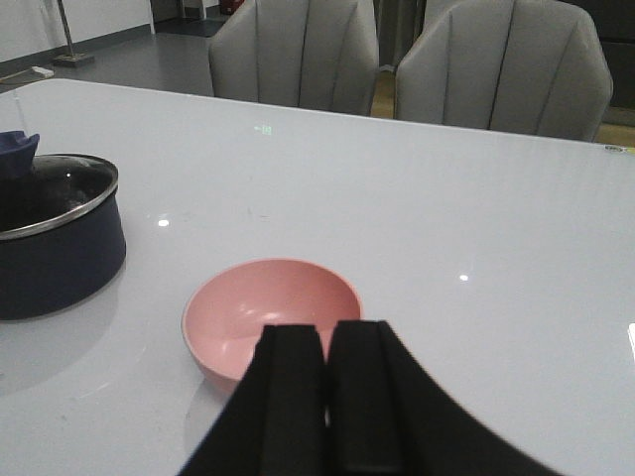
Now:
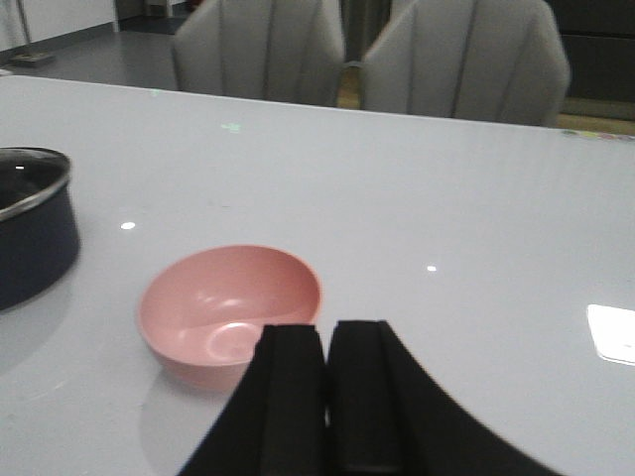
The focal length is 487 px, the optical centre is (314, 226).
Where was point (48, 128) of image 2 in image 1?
[92, 133]
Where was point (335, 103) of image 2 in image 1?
[369, 110]
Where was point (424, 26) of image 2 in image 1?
[461, 34]
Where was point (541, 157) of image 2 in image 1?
[581, 172]
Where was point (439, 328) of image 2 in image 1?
[476, 348]
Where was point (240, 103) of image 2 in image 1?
[276, 111]
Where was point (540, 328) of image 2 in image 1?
[580, 352]
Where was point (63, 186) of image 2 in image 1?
[111, 195]
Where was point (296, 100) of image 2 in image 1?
[329, 106]
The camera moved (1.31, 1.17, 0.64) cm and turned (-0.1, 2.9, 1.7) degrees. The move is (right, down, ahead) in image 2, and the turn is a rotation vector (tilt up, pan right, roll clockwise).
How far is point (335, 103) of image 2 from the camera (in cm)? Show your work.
Match in image 1: (369, 110)
Lens distortion: small
Without the rotation = (369, 110) rotated by (0.1, -2.9, -1.7) degrees = (341, 108)
Parallax in x = 341 − 335 = 6 px, too small to triangulate
Depth by eye ≈ 122.1 cm
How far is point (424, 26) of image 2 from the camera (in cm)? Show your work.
Match in image 1: (461, 34)
Lens distortion: small
Without the rotation = (461, 34) rotated by (0.1, -2.9, -1.7) degrees = (429, 32)
Parallax in y = 32 − 26 = 6 px, too small to triangulate
Depth by eye ≈ 115.1 cm
